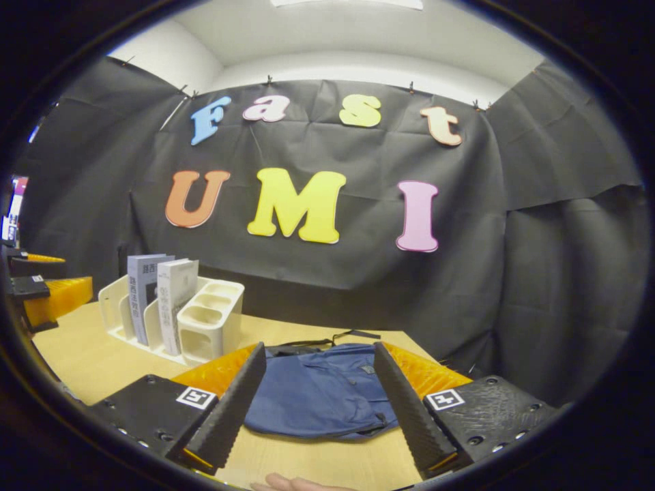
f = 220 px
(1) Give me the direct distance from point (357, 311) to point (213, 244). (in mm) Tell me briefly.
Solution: About 647 millimeters apart.
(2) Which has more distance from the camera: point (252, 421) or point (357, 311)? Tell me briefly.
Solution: It's point (357, 311).
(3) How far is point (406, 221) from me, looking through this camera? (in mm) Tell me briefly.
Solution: 767 millimeters from the camera.
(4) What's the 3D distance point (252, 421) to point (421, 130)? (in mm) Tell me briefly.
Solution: Roughly 1222 millimeters in a straight line.
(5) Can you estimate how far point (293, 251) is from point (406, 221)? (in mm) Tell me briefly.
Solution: Looks like 424 millimeters.
